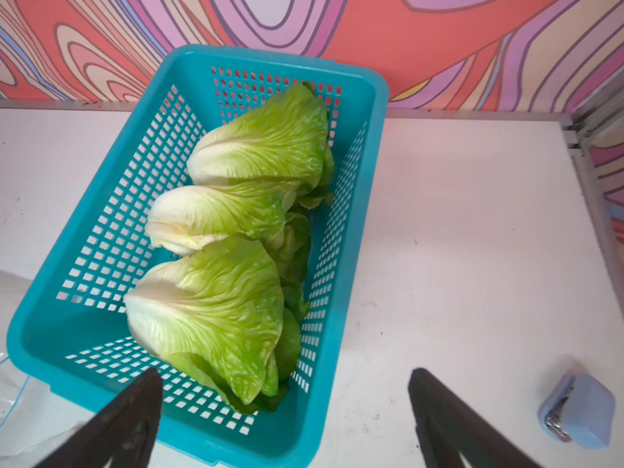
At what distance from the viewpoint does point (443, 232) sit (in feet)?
1.13

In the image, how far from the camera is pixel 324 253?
290mm

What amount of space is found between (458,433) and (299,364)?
0.19 meters

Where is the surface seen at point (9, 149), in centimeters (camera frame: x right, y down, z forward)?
(-50.4, -13.1, 38.3)

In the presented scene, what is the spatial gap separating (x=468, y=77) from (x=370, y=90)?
0.19 m

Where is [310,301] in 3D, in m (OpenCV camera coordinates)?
(-0.004, 0.069, 0.288)

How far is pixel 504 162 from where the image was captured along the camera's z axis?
382 millimetres

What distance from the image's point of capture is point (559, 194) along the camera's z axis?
36.5cm

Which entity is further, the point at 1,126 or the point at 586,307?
the point at 1,126

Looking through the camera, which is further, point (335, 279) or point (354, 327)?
point (354, 327)

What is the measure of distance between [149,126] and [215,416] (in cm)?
28.5

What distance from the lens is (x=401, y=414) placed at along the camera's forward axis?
0.27m

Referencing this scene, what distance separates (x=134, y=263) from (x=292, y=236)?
7.56 inches

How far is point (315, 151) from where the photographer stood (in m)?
0.27

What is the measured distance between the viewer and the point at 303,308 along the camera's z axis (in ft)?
0.86

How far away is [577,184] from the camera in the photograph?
0.37m

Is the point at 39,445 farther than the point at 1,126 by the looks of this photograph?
No

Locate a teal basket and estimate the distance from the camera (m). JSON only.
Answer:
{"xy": [40, 344], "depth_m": 0.198}
